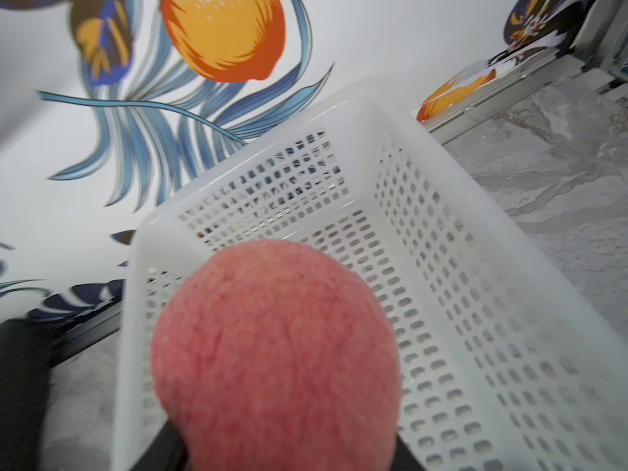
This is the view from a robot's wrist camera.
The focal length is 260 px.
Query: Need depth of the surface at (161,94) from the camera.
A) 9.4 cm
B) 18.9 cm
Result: B
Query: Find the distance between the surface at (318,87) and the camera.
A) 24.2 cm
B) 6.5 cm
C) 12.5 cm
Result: A
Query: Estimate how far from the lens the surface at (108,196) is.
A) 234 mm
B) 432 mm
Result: A
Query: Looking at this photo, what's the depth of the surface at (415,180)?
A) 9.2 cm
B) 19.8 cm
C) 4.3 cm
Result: B
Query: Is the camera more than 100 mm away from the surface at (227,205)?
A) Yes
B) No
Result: A
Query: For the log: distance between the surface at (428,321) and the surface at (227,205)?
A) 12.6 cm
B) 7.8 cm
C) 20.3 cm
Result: C
